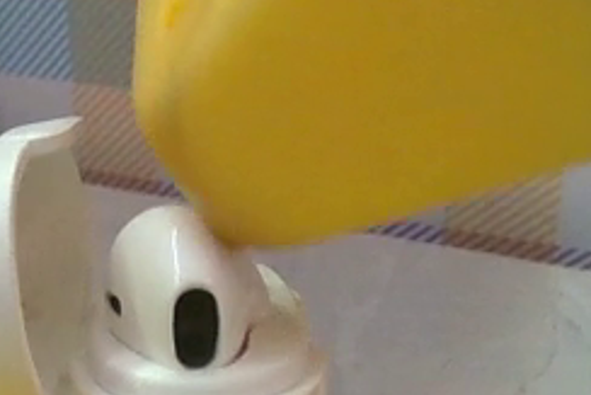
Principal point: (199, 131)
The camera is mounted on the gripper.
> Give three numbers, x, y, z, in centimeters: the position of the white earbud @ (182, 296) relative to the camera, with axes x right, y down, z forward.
(-0.1, 1.2, 6.9)
